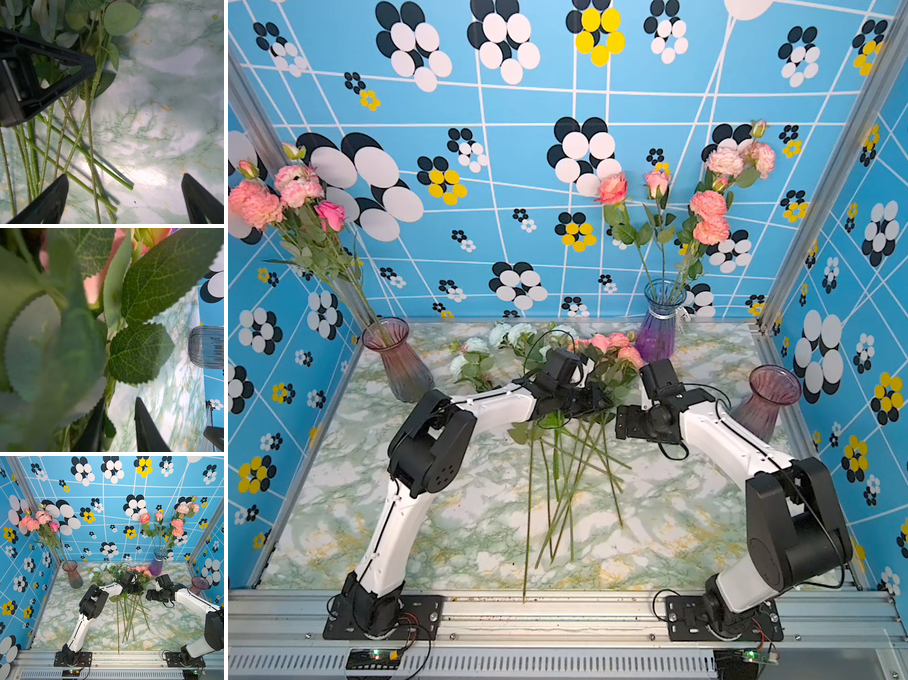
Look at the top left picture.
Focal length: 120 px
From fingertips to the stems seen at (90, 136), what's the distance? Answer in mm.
98 millimetres
